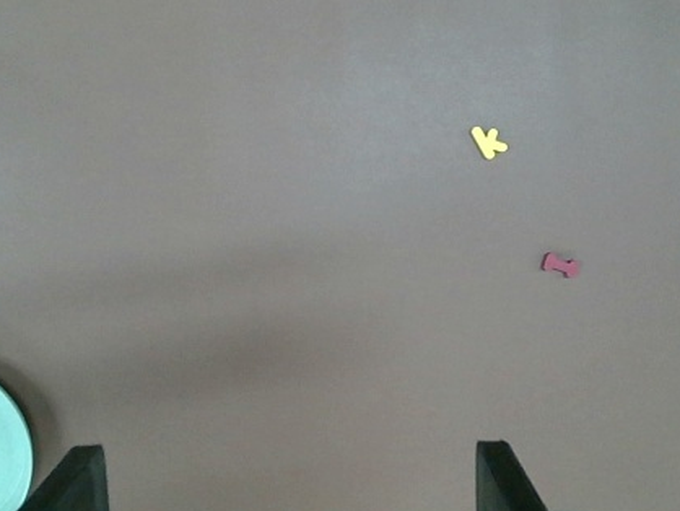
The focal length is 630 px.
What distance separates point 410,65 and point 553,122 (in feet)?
0.478

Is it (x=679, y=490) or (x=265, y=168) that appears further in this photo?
(x=679, y=490)

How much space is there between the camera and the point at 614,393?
24.66 inches

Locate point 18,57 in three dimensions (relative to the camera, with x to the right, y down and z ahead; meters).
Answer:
(-0.304, -0.187, 0.579)

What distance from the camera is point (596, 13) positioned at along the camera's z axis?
576 mm

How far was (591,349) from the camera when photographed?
620mm

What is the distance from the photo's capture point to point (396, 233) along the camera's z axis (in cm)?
60.3

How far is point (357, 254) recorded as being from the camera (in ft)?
1.989

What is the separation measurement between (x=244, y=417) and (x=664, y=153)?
47.8cm

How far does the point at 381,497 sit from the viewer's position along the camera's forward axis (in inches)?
25.19

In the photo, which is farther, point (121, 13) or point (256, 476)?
point (256, 476)

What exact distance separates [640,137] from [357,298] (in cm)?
31.0

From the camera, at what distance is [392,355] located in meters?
0.620

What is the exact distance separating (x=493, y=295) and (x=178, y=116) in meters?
0.347

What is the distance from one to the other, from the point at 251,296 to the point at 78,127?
23.0 centimetres

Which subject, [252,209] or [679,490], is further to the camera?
[679,490]

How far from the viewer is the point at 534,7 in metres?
0.575

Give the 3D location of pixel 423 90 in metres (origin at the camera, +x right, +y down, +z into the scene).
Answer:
(0.078, -0.155, 0.585)

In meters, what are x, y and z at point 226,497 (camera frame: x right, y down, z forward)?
(-0.113, 0.241, 0.639)

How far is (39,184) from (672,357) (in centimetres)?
63.6

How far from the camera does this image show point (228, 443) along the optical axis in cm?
63.1
